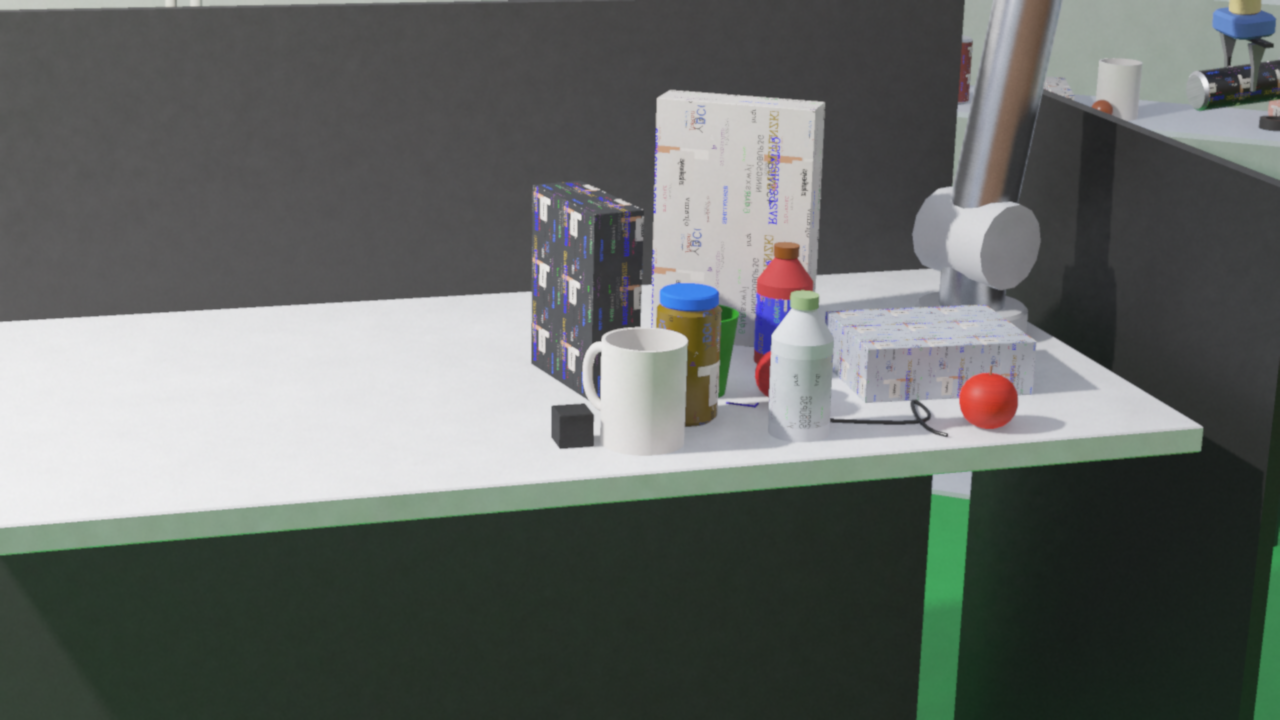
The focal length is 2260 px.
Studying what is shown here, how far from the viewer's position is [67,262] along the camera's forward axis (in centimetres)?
271.1

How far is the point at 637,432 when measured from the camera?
7.546 ft

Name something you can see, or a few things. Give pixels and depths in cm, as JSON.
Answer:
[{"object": "mug", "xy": [640, 390], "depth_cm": 228.7}, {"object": "box", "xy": [734, 193], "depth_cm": 264.0}]

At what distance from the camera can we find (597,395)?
8.106 feet

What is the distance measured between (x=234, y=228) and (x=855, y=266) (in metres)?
0.830

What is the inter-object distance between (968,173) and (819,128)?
0.679 feet

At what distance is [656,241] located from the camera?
2.684 meters

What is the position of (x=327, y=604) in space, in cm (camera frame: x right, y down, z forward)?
(-40.7, 31.9, 294.0)

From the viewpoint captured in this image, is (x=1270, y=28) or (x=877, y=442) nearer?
(x=877, y=442)

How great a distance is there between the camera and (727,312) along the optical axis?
2.511m

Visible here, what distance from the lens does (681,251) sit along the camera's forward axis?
2679 mm

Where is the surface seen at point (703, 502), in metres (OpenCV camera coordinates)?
(0.086, 0.193, 3.061)

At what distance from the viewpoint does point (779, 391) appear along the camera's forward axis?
2.354 m

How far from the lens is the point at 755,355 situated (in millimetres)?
2624

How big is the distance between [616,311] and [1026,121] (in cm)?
58.6

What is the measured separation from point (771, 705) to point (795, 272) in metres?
0.842

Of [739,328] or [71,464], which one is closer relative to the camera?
[71,464]

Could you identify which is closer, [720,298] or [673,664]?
[720,298]
